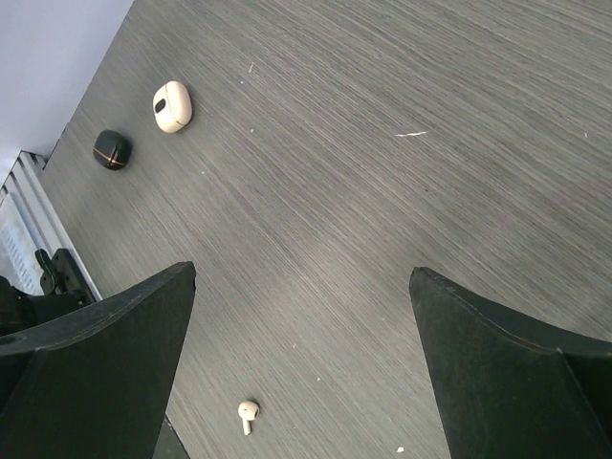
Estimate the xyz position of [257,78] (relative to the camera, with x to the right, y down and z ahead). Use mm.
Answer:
(-50, -150, 373)

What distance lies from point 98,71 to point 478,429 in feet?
1.959

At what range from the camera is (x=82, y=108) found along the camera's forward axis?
52.2 centimetres

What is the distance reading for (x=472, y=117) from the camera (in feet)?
0.888

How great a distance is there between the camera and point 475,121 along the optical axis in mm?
270

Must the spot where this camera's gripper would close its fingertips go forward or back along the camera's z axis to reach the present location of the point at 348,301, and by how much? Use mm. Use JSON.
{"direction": "forward", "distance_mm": 157}

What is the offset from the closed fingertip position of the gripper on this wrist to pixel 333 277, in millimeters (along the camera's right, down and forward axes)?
(24, 23, 165)

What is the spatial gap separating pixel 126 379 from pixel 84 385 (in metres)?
0.019

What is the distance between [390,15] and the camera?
0.309 m

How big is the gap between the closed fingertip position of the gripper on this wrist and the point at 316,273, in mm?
175

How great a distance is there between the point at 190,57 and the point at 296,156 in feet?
0.641

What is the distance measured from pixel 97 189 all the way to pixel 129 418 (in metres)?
0.467

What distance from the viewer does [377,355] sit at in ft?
0.954

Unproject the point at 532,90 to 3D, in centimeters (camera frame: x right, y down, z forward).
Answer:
(15.4, -9.5, 25.4)

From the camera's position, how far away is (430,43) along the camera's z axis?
0.952 ft

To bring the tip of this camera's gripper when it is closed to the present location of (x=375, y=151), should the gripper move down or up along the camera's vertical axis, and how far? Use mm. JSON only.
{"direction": "up", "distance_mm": 81}

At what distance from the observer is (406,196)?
29.0cm

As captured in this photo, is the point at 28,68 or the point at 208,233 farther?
the point at 28,68

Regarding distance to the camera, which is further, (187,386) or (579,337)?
(187,386)

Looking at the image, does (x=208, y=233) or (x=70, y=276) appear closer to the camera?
(x=208, y=233)

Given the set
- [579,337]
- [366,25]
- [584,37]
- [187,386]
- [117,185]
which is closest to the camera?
[579,337]

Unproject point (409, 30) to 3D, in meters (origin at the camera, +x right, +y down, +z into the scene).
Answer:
(0.082, -0.160, 0.299)

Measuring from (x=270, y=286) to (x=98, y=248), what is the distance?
0.891 ft

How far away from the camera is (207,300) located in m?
0.380

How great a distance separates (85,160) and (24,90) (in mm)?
156

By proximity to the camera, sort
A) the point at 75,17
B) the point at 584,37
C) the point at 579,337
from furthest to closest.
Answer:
the point at 75,17 > the point at 584,37 > the point at 579,337

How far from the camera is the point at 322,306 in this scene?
1.041 ft
